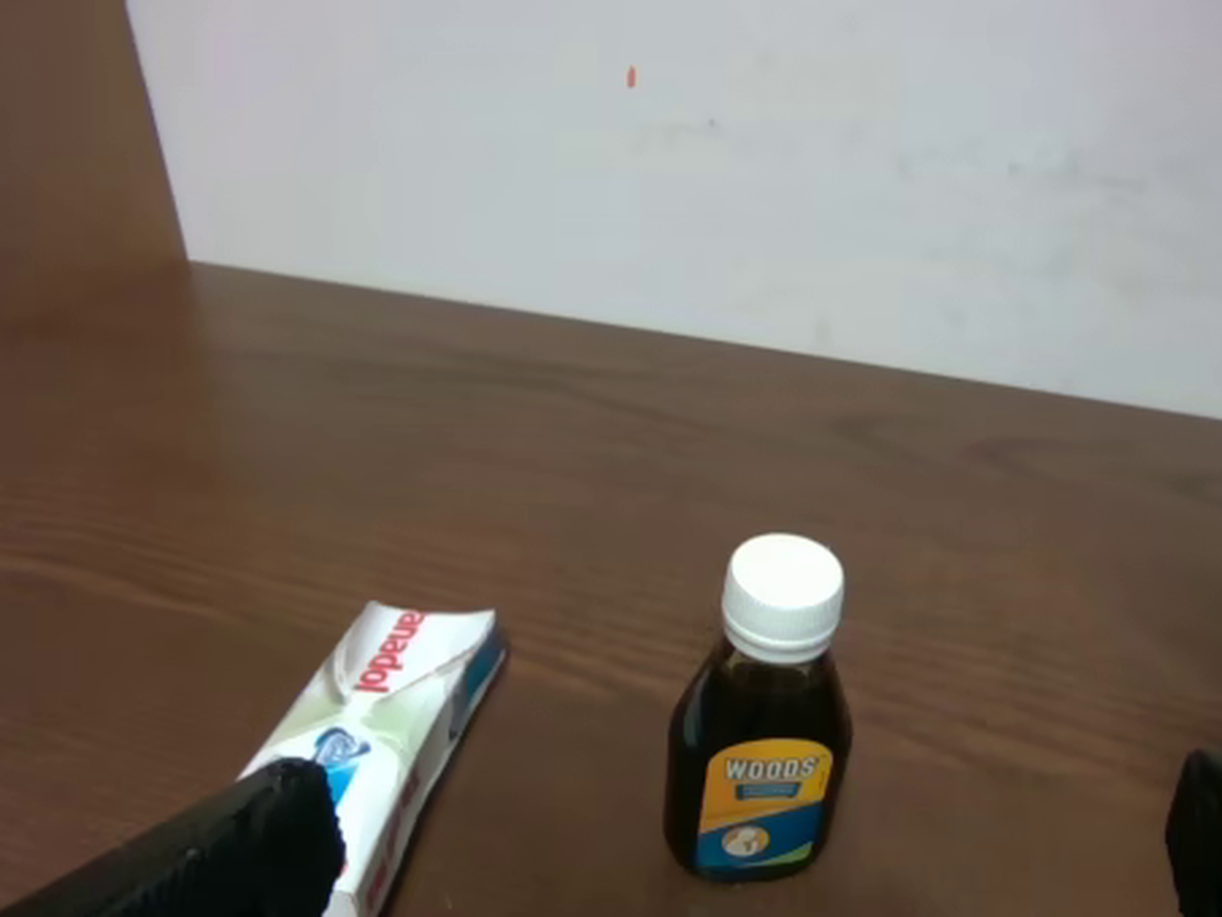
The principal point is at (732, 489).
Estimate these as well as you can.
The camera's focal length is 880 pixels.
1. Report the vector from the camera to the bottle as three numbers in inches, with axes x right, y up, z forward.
(0.3, -2.5, 9.1)
